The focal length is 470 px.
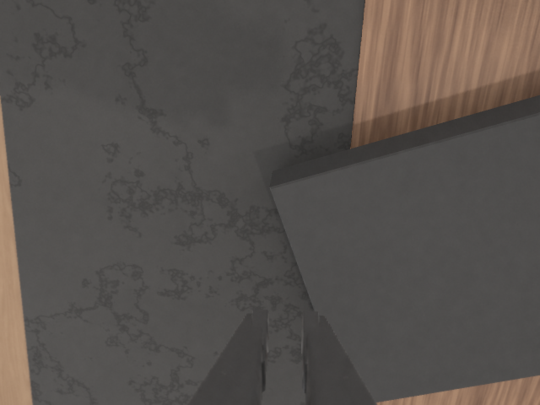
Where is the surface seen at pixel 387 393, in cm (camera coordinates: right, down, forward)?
(6.3, 10.3, 25.2)

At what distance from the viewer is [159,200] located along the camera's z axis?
0.238 meters

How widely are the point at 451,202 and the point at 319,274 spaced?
68 mm

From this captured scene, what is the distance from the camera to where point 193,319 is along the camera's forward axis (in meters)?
0.270

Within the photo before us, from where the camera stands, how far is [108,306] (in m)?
0.271

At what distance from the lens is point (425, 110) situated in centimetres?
20.6

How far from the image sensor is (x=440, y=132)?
0.648ft

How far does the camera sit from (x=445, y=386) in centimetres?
24.7

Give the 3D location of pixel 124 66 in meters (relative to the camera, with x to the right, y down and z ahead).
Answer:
(-0.065, -0.061, 0.210)

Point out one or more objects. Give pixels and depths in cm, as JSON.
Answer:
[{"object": "box", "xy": [426, 251], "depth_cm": 21.3}]

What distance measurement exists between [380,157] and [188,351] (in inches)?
6.57

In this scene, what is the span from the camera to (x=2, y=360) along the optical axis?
148.5 centimetres

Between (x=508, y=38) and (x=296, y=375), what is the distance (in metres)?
0.210

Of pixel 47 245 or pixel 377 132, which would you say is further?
pixel 47 245

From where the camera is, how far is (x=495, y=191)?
0.648ft

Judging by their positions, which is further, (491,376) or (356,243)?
(491,376)

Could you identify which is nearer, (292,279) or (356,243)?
(356,243)

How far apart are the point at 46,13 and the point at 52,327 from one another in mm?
179
